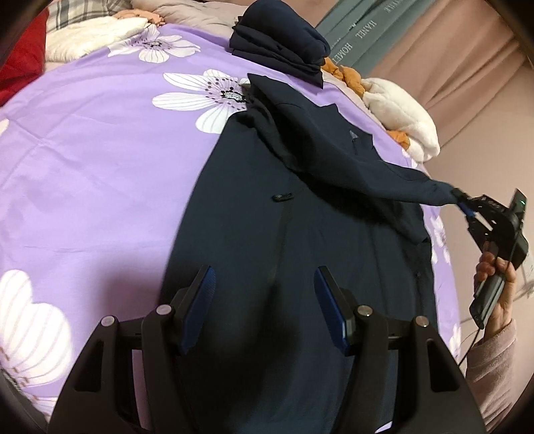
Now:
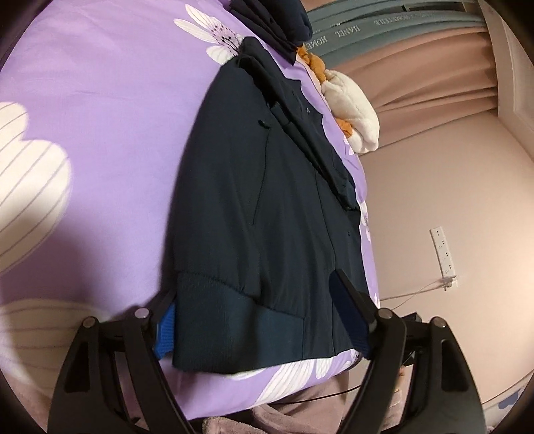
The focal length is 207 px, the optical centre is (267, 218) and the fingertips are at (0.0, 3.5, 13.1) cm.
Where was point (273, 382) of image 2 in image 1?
out of view
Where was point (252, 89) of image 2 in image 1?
[262, 151]
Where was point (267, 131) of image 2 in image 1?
[286, 203]
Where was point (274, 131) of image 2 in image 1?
[298, 199]
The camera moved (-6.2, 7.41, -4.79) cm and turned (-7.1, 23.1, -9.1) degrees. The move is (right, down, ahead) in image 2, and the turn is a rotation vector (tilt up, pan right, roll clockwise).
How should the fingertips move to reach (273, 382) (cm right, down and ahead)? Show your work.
Same point in image 1: out of view, so can't triangulate
Depth ≈ 13.1 cm
Right of the camera ≈ 0.5 cm
Down from the camera ≈ 13.4 cm
Offset = (right, down, depth) − fingertips = (0.5, 13.4, 13.1) − (0.0, 3.5, 13.1) = (0.5, 9.9, 0.0) cm
Is that point where the fingertips would close? no
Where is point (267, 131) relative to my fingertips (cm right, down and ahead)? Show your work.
Same point in image 1: (286, 203)
Lens distortion: small
Without the rotation = (286, 203) rotated by (7.1, -23.1, 9.1) degrees = (205, 172)
Parallax in x = 205 − 267 = -62 px
Pixels from centre = 205 − 267 = -62 px
Depth = (focal length × move right − pixels from centre × move ahead) ÷ parallax = (207 × (-6.2) − (-62) × (-4.79)) ÷ (-62) = (-1283.4 − 296.98) ÷ (-62) = -1580.38 ÷ (-62) = 25.5 cm
Right of the camera ≈ -0.1 cm
Down from the camera ≈ -11.5 cm
Offset = (right, down, depth) − fingertips = (-0.1, -11.5, 25.5) − (0.0, 3.5, 13.1) = (-0.1, -15.0, 12.4) cm
Is that point where the fingertips would close? no
